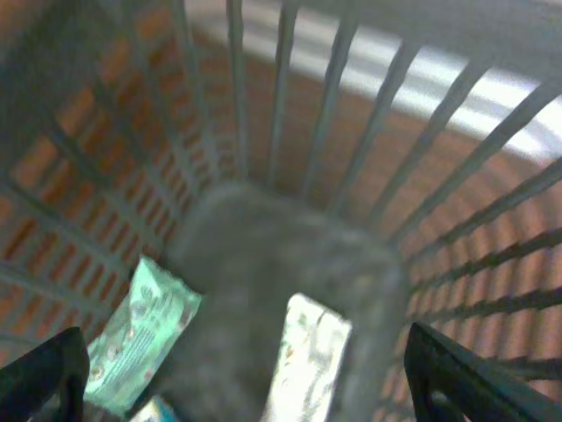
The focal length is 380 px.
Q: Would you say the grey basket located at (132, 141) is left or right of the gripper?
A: left
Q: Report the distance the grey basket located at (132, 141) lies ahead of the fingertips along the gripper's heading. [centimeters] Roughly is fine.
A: 19
